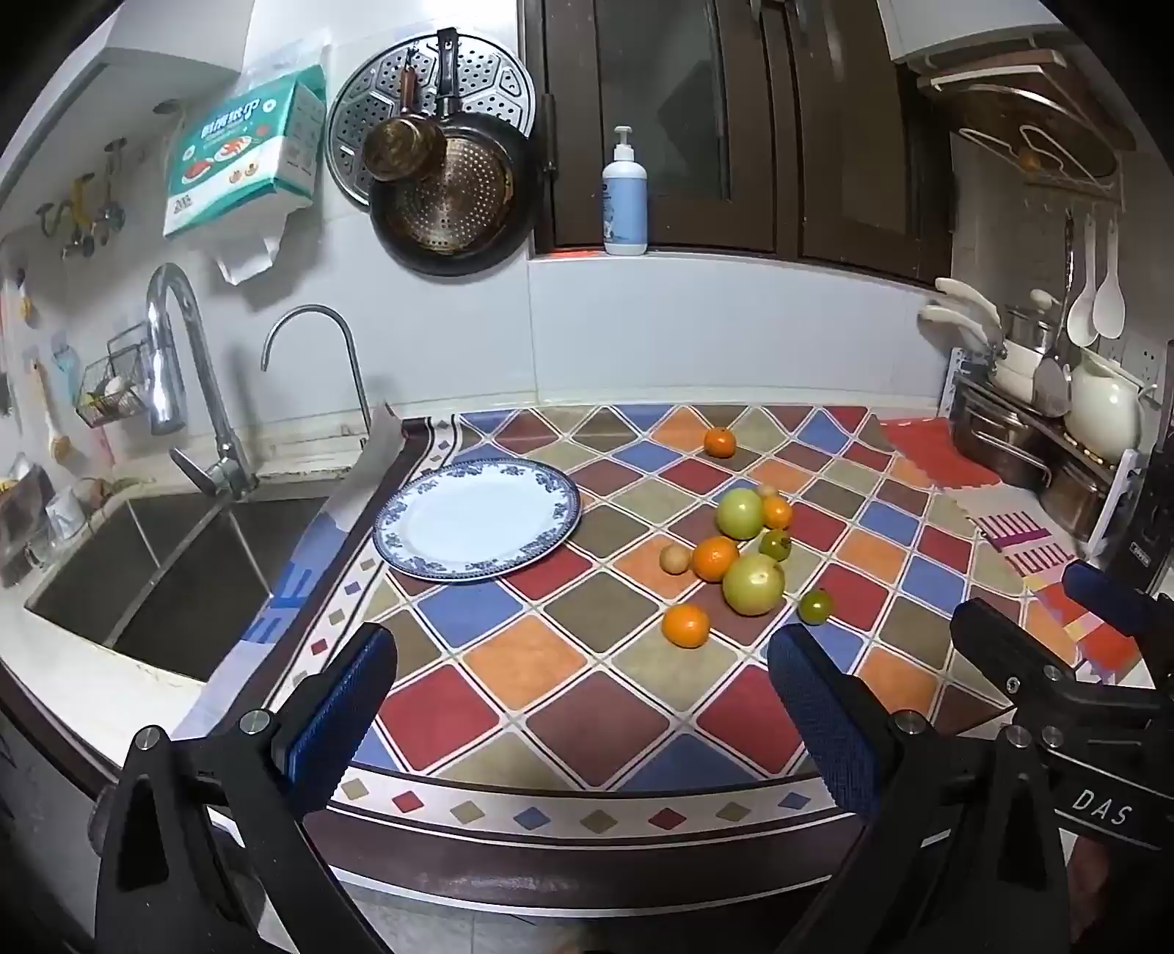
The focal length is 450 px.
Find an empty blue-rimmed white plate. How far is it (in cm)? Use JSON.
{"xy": [411, 540], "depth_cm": 43.4}
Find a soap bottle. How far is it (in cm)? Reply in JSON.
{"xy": [626, 195], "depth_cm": 48.8}
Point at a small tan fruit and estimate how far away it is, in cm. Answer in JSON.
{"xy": [675, 560], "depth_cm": 37.9}
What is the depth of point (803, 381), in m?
0.624
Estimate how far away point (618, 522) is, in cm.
45.4
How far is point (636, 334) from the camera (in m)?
0.588
